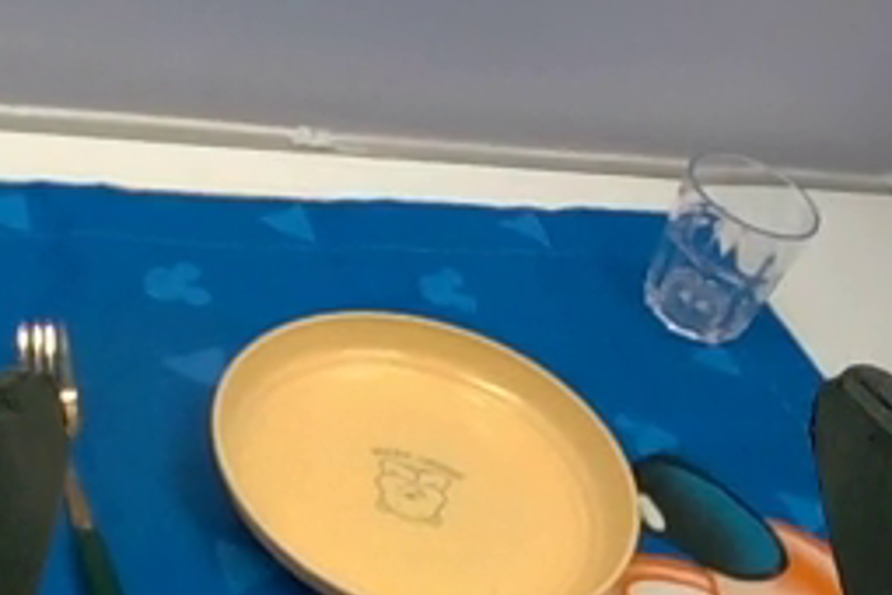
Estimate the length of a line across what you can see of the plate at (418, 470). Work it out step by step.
Actual size ≈ 19.7 cm
Edge pixels: (216, 407), (634, 546)
Apparent size = sqrt((634 - 216)^2 + (546 - 407)^2) = 441 px
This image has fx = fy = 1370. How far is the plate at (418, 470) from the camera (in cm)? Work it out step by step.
Depth = focal length * actual size / apparent size = 1370 * 19.7 / 441 = 61.2 cm
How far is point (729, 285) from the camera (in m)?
0.793
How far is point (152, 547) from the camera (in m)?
0.549
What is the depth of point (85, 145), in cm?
76.1
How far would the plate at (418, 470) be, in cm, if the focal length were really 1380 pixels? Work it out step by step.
Depth = focal length * actual size / apparent size = 1380 * 19.7 / 441 = 61.6 cm
